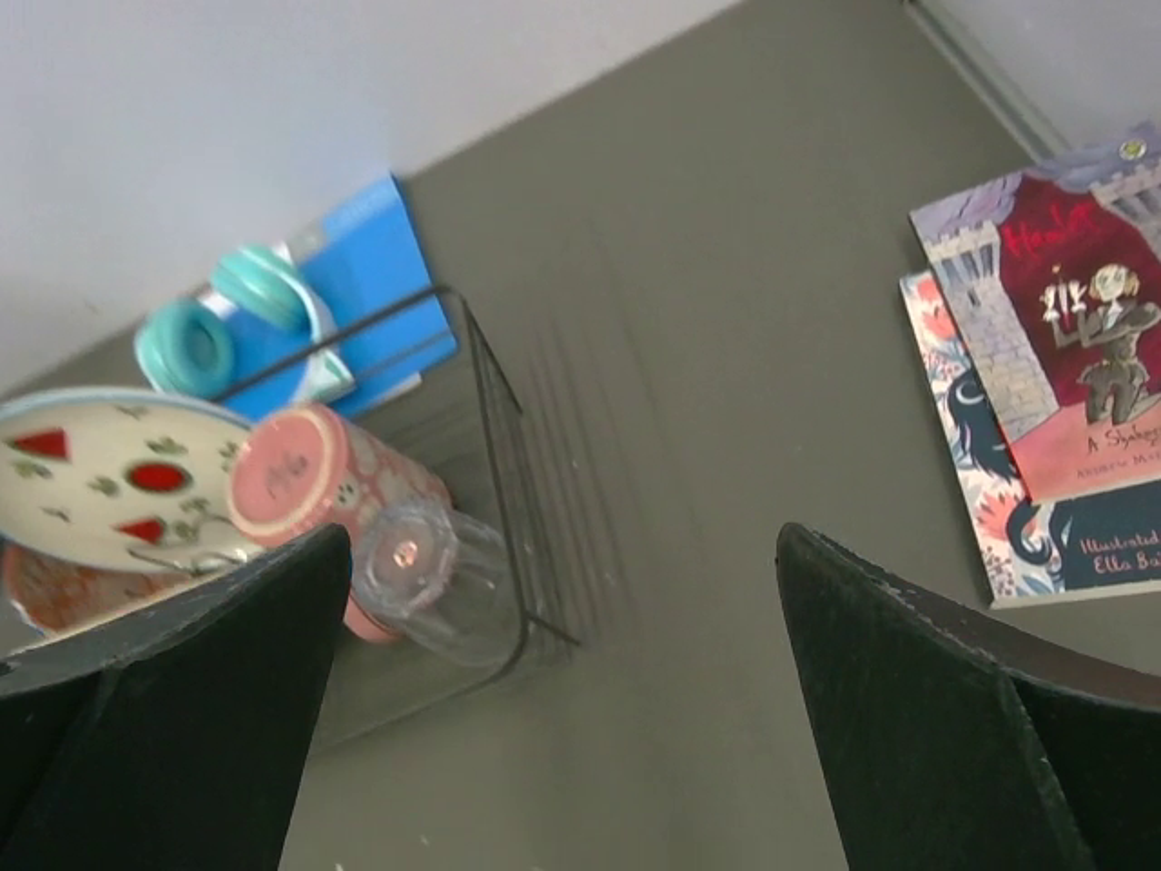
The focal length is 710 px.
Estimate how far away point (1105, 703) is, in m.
0.061
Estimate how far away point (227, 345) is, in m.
0.664
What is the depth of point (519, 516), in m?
0.489
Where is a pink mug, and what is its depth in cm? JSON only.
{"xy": [309, 470], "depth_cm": 38.9}
